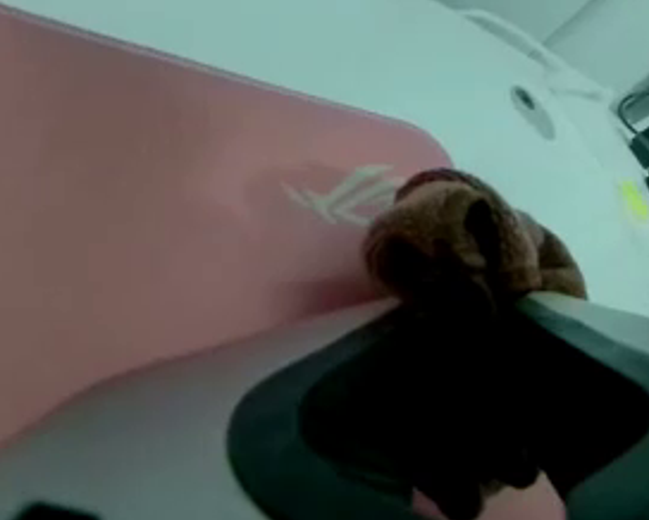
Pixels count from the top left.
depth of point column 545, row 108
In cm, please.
Somewhere near 29.3 cm.
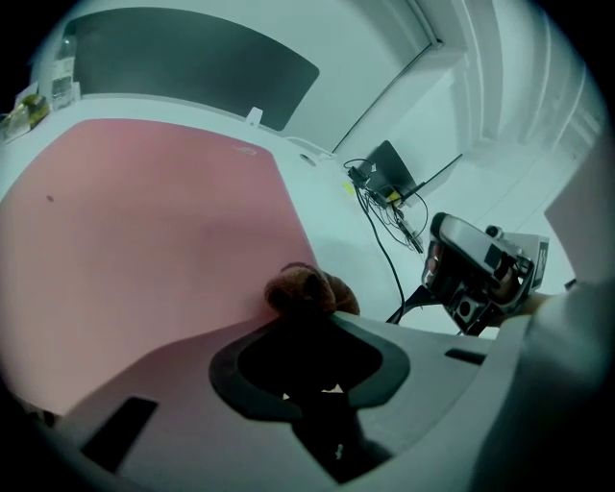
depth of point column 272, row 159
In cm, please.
Somewhere near 28.6 cm.
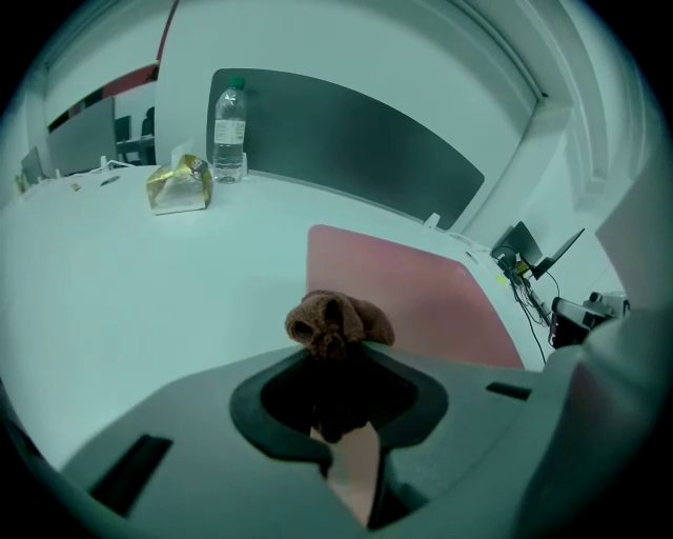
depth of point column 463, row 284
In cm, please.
Somewhere near 30.6 cm.
